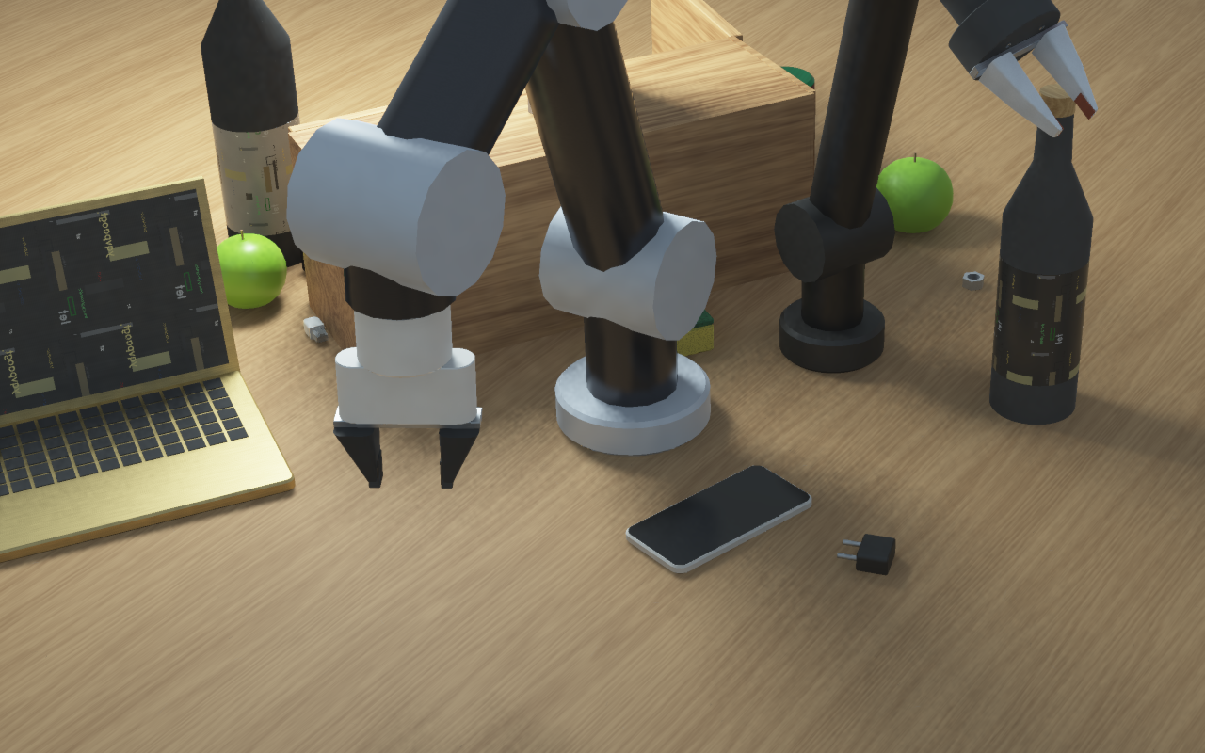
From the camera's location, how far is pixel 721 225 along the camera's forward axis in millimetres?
2008

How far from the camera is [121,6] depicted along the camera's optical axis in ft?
9.160

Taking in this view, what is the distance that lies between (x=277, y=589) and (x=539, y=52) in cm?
48.4

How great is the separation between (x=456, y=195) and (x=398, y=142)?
56 millimetres

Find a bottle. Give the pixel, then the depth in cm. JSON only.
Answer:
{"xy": [1042, 280], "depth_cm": 173.8}

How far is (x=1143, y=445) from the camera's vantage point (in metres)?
1.777

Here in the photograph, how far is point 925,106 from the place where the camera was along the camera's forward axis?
240.8 centimetres

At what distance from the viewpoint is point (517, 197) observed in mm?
1891

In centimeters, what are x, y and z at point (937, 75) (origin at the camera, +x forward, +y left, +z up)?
(248.6, -40.5, 36.4)

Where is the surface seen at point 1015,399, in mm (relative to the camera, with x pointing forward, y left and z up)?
(1806, -363, -20)

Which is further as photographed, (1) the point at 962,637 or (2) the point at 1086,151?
(2) the point at 1086,151

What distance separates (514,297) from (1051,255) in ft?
1.670

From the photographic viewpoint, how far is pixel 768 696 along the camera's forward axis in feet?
4.955

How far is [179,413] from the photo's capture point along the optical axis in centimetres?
185.5

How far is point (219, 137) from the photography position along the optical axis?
2.054 metres

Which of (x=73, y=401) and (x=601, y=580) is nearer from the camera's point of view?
(x=601, y=580)

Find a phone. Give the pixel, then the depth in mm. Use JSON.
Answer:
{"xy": [717, 519], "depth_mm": 1691}

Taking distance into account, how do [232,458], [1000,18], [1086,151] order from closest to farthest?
1. [1000,18]
2. [232,458]
3. [1086,151]

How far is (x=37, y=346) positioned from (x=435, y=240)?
591 millimetres
